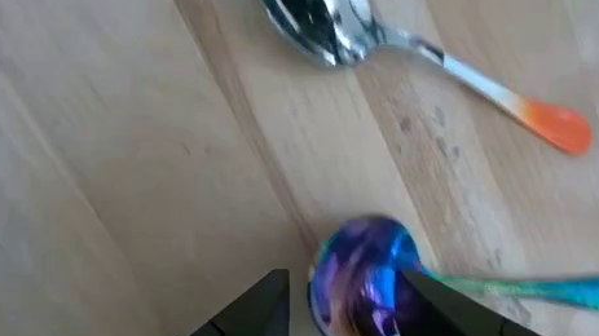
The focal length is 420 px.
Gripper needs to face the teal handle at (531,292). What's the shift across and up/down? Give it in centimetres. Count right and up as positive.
10.2, -5.3
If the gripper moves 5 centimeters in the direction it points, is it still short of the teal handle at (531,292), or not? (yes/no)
yes
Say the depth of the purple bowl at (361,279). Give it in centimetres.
11.9
